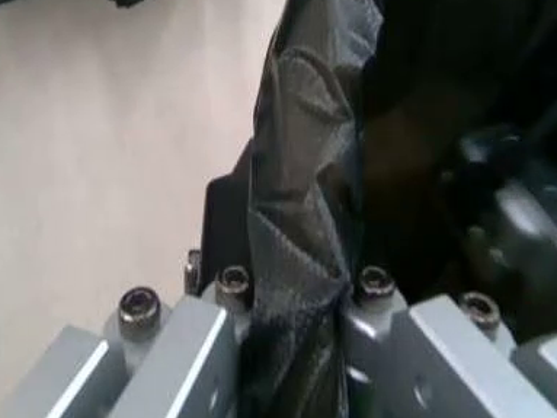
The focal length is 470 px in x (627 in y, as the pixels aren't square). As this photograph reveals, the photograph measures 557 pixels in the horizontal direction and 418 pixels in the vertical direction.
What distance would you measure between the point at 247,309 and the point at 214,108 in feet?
1.244

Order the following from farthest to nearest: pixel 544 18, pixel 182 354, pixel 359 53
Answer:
pixel 544 18 > pixel 359 53 > pixel 182 354

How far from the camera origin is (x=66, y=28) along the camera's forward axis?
36.0 cm

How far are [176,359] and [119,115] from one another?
365mm

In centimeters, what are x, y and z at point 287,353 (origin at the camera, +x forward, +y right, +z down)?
(9.2, 0.1, 2.1)

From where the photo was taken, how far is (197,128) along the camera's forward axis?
18.01 inches

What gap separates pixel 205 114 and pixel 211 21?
0.069 meters

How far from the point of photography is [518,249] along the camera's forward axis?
179 millimetres

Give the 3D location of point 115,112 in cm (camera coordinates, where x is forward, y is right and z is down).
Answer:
(40.6, -14.6, -6.4)

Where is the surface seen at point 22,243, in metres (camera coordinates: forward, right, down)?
(0.398, -0.226, 0.024)

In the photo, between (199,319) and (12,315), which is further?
(12,315)

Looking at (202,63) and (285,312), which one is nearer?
(285,312)

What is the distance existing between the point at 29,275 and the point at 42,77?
0.139 meters

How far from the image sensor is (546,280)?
172mm

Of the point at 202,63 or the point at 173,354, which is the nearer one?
the point at 173,354

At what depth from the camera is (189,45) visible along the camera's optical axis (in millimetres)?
425

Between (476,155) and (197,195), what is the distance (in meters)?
0.338

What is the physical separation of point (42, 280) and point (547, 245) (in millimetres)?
399

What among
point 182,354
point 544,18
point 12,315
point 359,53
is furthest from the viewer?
point 12,315

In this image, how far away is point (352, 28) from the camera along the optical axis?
10.3 centimetres

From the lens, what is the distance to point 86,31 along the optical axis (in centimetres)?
37.0

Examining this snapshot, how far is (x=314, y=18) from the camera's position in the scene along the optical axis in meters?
0.104

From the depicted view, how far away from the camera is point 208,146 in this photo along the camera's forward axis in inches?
18.56
